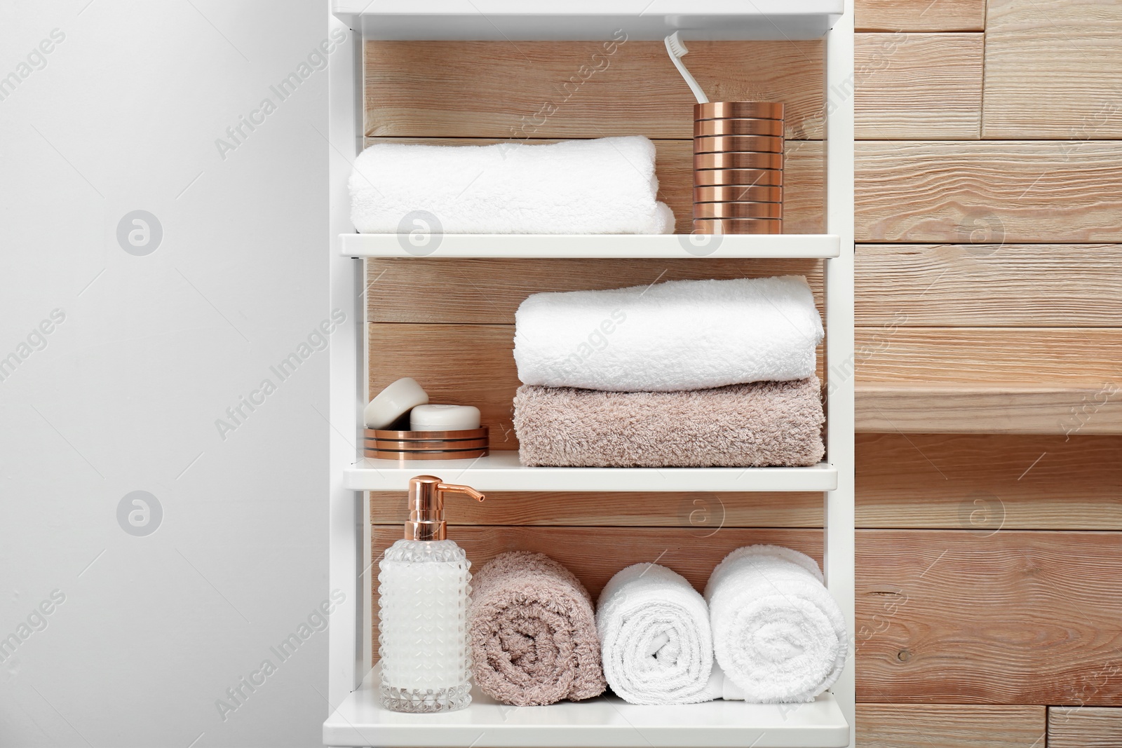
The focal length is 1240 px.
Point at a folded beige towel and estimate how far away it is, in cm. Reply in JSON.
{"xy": [671, 426], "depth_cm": 98.4}
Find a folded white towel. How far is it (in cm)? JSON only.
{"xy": [512, 187], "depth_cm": 98.4}
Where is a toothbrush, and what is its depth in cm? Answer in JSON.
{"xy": [677, 57], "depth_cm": 105.4}
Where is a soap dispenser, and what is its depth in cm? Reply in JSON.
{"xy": [426, 608], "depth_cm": 95.9}
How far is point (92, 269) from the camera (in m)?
1.16
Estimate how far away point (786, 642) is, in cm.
98.0
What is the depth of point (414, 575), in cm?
95.7
